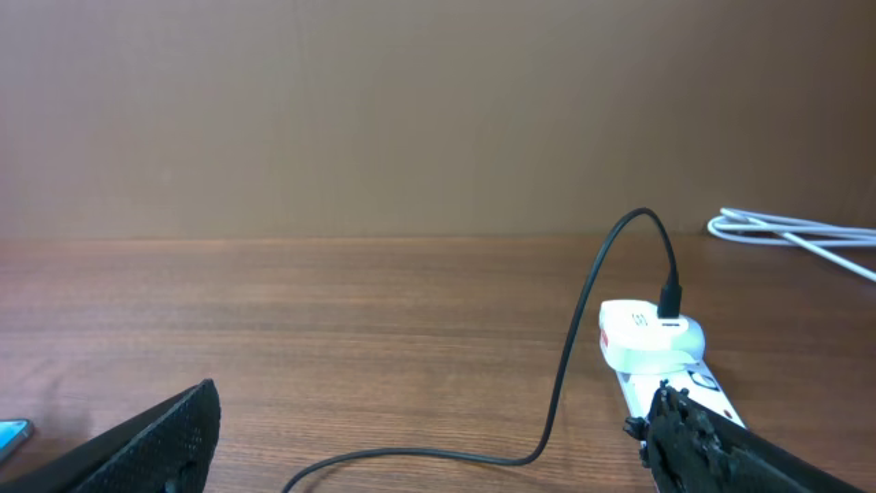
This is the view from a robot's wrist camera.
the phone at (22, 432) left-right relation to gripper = left
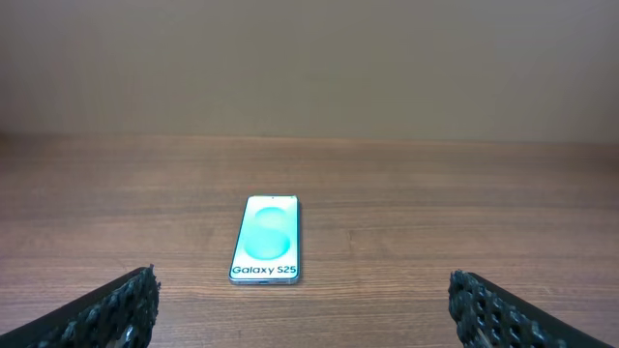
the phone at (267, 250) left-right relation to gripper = left
